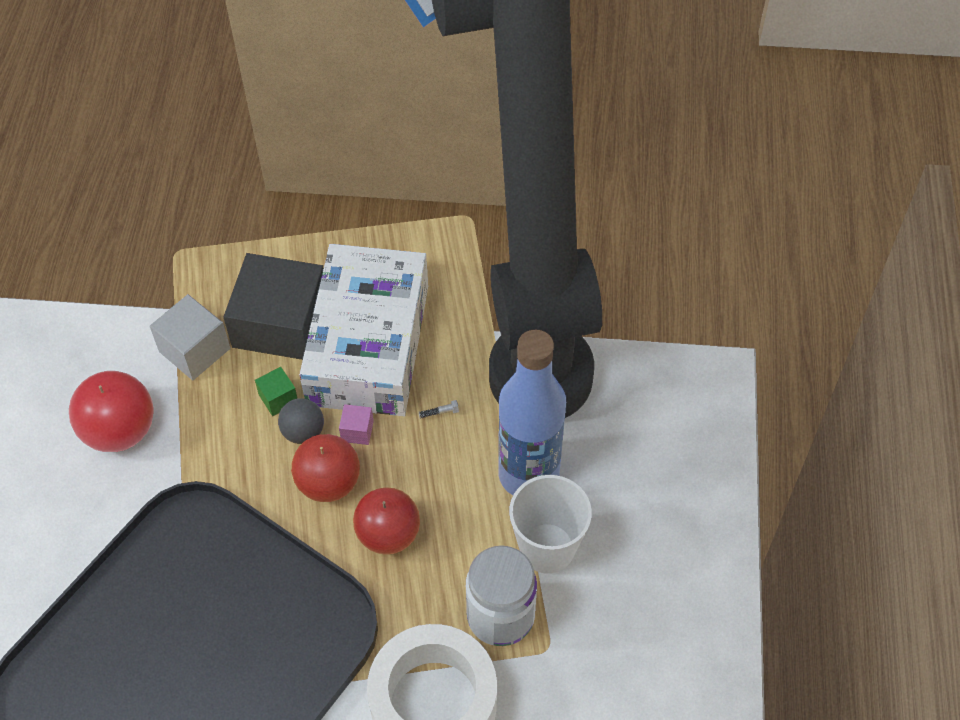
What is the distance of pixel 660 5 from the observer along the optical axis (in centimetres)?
269.1

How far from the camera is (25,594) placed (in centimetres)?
130.2

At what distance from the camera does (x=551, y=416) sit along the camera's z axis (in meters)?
1.230

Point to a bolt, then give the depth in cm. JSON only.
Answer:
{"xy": [440, 410], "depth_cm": 139.3}

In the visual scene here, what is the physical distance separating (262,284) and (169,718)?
43.6 centimetres

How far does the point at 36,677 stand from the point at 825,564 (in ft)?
2.656

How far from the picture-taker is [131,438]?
52.91 inches

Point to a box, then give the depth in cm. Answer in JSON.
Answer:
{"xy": [365, 329], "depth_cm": 138.3}

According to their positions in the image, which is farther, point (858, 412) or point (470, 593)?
point (858, 412)

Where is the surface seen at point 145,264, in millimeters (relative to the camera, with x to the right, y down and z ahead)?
(-568, -162, 2370)

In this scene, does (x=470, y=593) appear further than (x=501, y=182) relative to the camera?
No

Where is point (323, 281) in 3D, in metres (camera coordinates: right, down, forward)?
(-0.159, -0.080, 1.415)

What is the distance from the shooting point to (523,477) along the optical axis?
1.312 m

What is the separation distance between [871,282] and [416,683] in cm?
136.8

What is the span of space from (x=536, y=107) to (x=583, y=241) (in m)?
1.269

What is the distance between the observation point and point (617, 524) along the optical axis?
133.7 centimetres

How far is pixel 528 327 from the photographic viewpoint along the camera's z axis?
126.5cm

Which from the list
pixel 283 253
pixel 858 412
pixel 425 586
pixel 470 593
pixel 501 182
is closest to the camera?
pixel 470 593

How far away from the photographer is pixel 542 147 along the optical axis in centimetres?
115.5
